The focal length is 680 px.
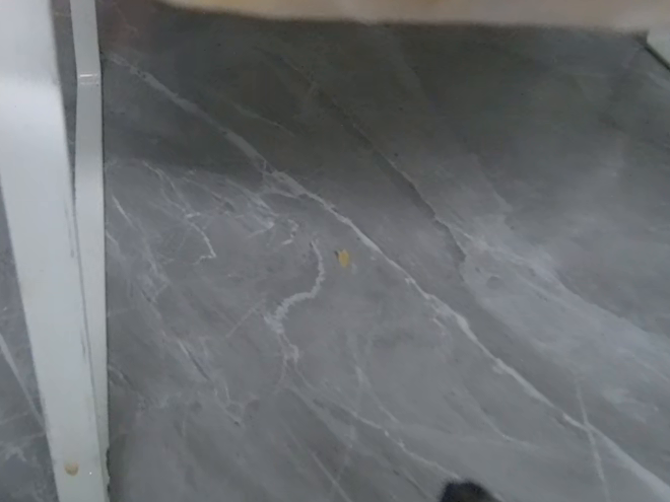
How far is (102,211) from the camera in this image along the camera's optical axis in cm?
25.7

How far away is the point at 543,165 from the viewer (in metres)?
0.324

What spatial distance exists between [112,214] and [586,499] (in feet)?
0.552

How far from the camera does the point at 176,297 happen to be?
0.790ft

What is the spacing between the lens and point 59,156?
101mm

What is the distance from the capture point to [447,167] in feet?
1.027

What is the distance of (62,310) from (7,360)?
4.13 inches

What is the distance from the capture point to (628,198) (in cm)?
31.8

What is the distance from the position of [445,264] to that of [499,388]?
0.047 meters

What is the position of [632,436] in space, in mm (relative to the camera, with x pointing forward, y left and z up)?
(245, -79, -47)

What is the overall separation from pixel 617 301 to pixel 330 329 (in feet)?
0.327

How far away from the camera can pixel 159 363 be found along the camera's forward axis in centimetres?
22.3

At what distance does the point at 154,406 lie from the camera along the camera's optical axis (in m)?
0.213

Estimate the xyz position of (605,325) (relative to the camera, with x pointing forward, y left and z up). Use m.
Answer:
(0.272, -0.082, -0.020)

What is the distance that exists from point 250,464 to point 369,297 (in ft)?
0.243

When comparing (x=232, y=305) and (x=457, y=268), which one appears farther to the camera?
(x=457, y=268)

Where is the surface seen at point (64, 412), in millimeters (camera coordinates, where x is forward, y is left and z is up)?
(144, 58, -34)

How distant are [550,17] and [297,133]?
0.250 m

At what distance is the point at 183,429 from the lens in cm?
21.1

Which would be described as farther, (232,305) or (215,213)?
(215,213)
